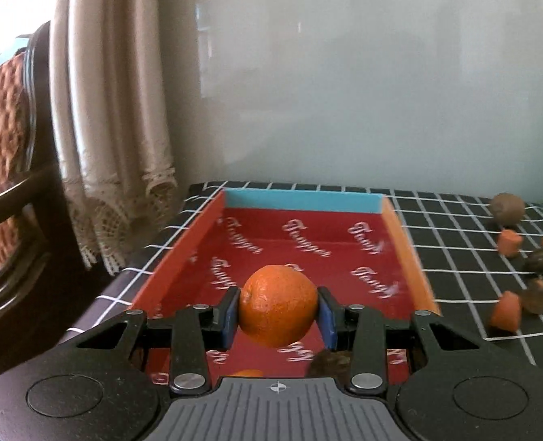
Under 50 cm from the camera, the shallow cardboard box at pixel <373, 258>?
yep
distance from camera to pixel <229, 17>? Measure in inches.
16.9
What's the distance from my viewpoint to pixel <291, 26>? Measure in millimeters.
417
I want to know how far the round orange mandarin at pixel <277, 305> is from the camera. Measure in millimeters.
119
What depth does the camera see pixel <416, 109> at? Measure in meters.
0.425
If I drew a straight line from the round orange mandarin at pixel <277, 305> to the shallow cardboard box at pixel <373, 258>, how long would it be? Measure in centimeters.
19.3
